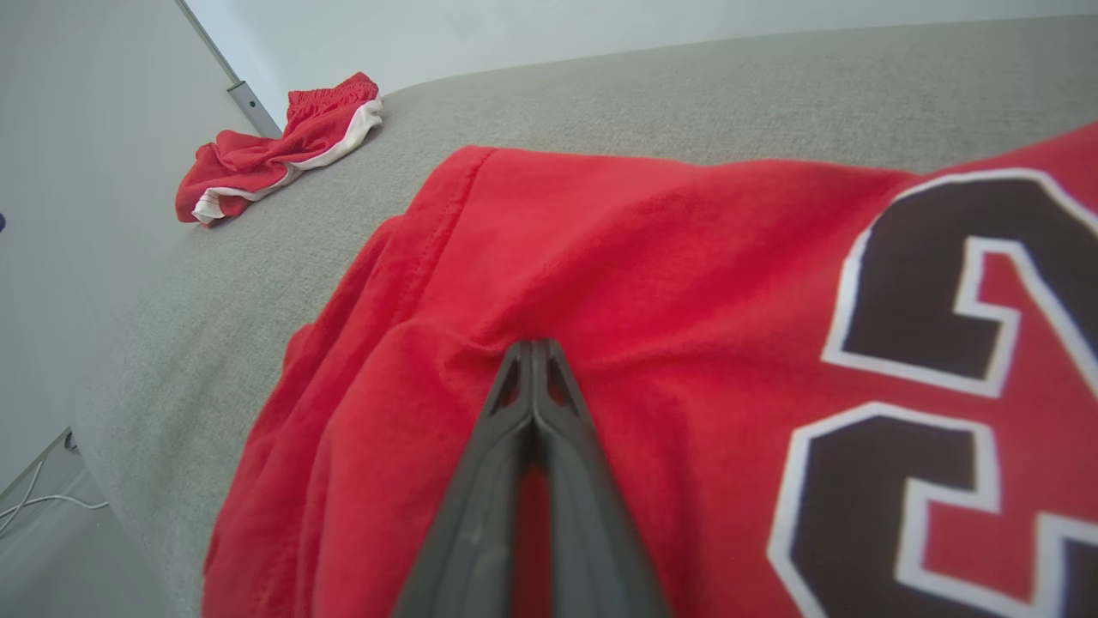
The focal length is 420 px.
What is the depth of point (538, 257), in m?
0.11
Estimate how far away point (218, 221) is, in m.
0.34
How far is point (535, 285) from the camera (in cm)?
10.3
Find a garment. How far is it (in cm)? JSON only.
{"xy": [245, 164], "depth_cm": 32.0}
